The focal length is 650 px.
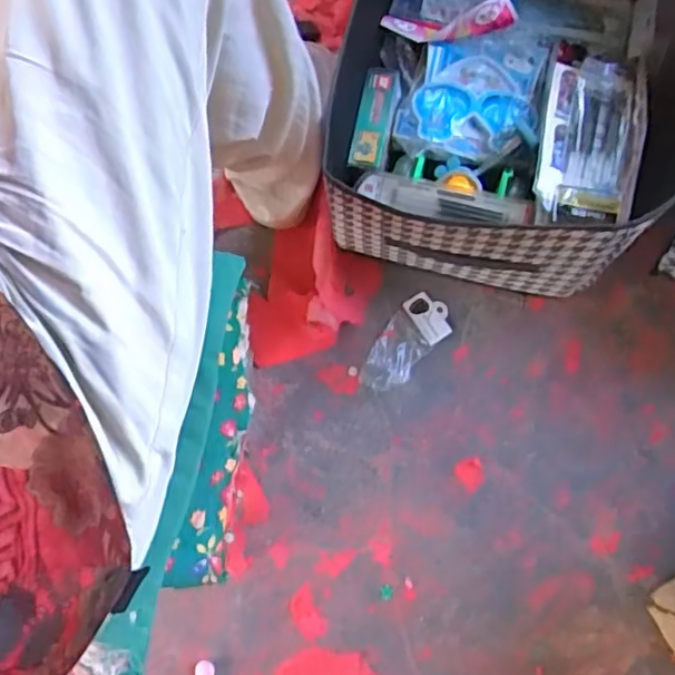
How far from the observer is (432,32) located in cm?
75.8

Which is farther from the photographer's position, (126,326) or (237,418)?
(237,418)

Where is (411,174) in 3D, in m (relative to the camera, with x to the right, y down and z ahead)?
(0.082, -0.181, 0.722)

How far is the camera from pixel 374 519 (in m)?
0.718

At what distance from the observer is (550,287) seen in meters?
0.710

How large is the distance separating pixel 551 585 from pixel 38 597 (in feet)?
1.852

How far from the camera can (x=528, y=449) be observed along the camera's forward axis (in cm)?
72.4

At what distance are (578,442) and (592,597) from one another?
162mm

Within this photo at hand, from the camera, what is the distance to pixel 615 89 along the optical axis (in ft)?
2.367

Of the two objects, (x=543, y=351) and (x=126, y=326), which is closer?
(x=126, y=326)

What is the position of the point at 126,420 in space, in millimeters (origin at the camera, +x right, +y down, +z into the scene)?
(-109, 43, 336)

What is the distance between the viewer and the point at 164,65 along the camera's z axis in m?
0.356

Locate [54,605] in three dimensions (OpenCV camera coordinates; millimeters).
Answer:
(-121, 115, 279)

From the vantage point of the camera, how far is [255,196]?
27.82 inches

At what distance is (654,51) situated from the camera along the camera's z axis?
0.737 meters

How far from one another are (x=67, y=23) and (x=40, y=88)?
3.6 centimetres

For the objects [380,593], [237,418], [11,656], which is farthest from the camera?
[380,593]

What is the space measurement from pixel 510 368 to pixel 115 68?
542 mm

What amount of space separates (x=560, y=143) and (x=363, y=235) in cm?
23.3

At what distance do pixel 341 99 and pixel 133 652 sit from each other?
2.630 ft

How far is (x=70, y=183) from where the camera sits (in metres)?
0.332

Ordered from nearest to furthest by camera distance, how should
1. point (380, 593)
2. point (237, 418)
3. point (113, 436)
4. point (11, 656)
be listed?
point (11, 656) < point (113, 436) < point (237, 418) < point (380, 593)

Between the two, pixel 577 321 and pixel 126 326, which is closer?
pixel 126 326
